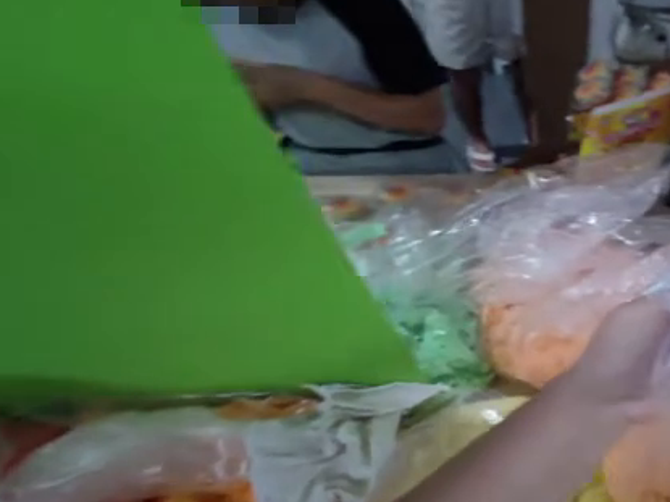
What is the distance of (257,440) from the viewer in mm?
492

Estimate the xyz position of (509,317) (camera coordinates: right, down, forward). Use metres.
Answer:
(0.195, 0.101, 0.633)

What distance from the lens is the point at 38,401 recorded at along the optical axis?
64.0 cm

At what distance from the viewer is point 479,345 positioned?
25.83 inches

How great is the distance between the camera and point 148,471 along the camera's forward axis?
522mm

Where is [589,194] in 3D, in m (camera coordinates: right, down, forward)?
(0.295, -0.110, 0.622)

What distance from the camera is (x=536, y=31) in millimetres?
1472

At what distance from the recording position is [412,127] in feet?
3.475

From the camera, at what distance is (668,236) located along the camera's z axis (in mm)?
545

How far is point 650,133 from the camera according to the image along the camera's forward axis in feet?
2.279

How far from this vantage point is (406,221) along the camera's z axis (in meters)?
0.767

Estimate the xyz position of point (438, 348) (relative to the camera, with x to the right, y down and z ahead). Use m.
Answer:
(0.108, 0.154, 0.648)
